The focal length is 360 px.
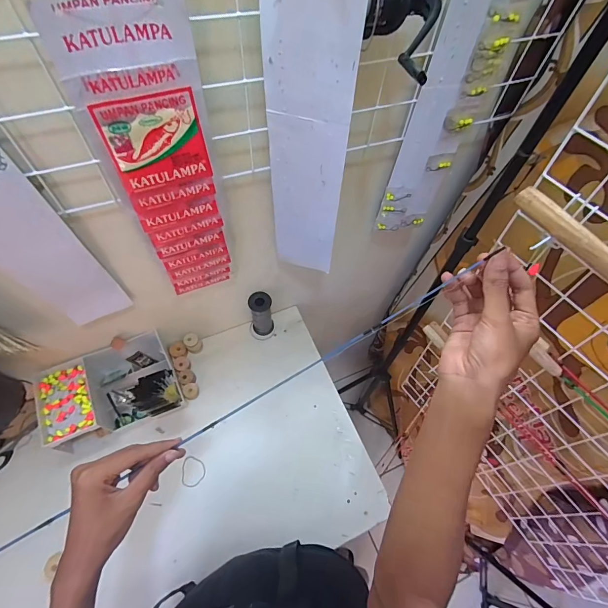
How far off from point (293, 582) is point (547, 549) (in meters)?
0.686

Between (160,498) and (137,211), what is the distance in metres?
0.519

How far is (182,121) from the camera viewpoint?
15.47 inches

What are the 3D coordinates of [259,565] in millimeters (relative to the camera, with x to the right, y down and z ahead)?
(-62, 368, 492)

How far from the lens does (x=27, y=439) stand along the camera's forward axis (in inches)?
27.94

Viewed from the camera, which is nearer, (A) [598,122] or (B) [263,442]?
(A) [598,122]

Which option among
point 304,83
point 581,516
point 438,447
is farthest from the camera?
point 581,516

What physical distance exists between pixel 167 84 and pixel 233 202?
0.192 meters

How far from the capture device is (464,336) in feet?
1.145

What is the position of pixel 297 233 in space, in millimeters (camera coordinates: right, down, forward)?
(-10, -115, 592)

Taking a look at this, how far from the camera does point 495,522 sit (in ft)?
3.286

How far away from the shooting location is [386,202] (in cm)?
65.2

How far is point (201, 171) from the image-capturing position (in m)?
0.439

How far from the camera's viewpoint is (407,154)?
0.567 m

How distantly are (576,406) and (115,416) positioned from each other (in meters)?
0.846

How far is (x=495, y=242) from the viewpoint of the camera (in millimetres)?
526

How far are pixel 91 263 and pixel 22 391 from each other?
1.014ft

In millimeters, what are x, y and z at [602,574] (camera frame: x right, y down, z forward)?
(579, 526, 658)

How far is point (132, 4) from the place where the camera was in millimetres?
312

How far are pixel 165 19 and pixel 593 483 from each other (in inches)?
35.05

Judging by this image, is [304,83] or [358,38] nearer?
[358,38]

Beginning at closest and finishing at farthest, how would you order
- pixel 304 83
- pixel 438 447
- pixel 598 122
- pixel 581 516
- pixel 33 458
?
pixel 438 447 → pixel 304 83 → pixel 598 122 → pixel 581 516 → pixel 33 458

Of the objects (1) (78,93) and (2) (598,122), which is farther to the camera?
(2) (598,122)
